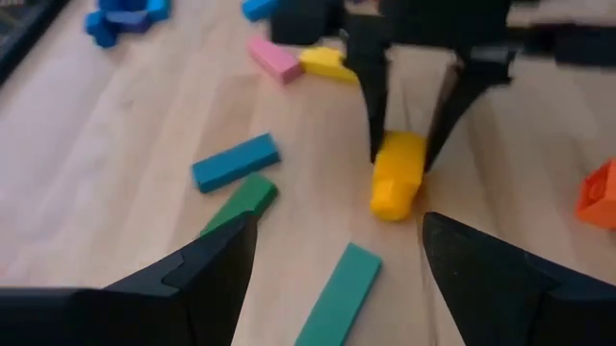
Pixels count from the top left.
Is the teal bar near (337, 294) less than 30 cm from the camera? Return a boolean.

True

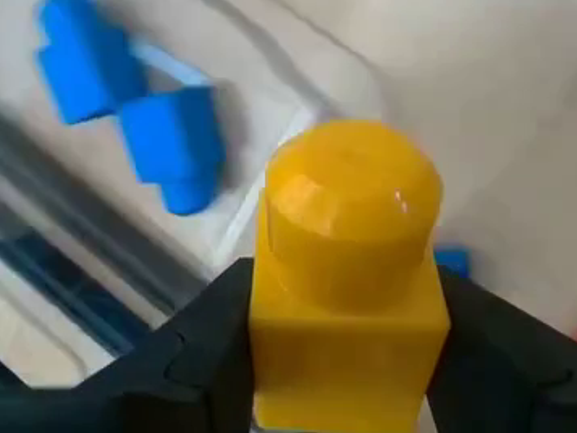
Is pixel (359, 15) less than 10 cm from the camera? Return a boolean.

False

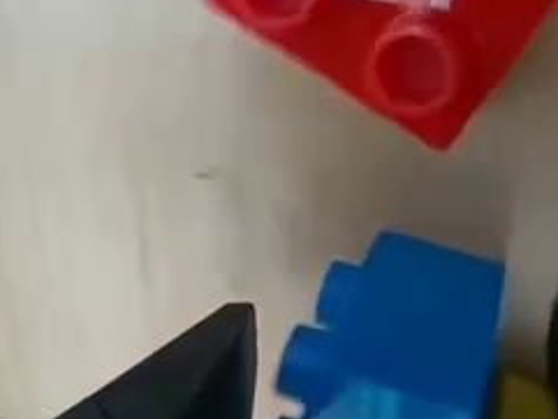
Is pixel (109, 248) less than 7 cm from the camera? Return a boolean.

False

